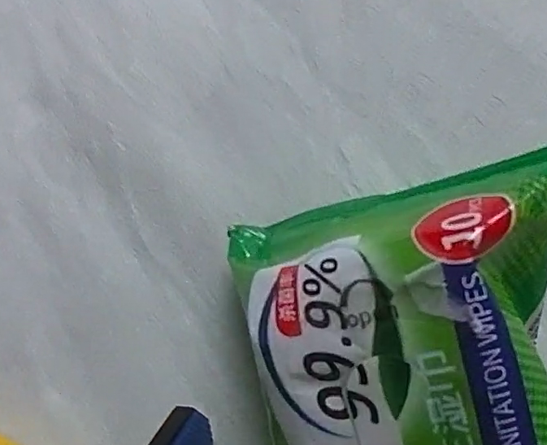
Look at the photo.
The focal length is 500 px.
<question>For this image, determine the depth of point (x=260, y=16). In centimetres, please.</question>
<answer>13.8 cm</answer>
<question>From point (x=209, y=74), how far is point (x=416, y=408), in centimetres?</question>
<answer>10.4 cm</answer>
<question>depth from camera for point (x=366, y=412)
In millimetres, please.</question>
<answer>74 mm</answer>
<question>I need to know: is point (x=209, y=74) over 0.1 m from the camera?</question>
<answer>Yes</answer>
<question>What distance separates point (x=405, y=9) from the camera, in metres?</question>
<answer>0.125 m</answer>
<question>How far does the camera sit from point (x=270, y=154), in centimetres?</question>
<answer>12.2 cm</answer>
